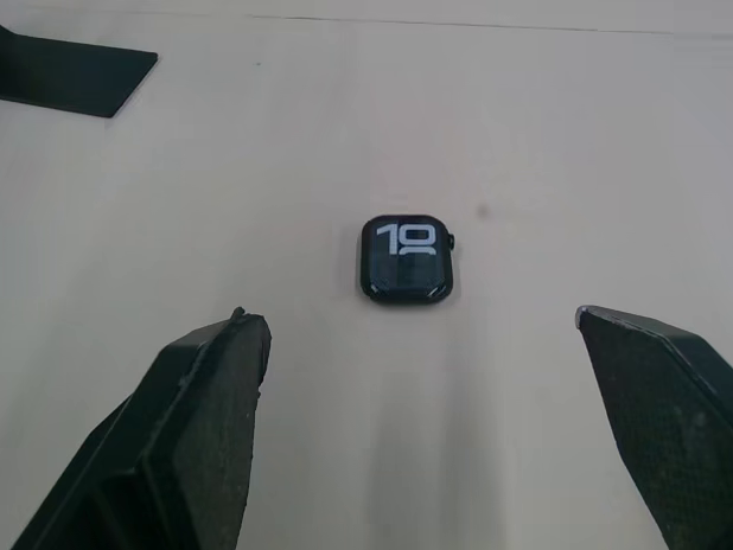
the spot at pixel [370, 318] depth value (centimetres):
16.8
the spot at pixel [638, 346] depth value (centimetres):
7.8
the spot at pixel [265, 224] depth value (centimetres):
19.2
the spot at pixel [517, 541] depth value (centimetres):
12.7
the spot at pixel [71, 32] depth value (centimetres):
27.6
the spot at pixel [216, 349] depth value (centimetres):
7.6
